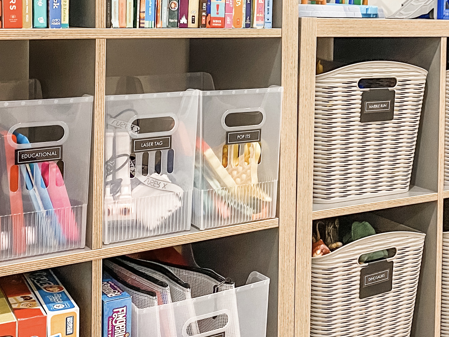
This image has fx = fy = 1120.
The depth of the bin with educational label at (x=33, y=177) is 174.3 cm.
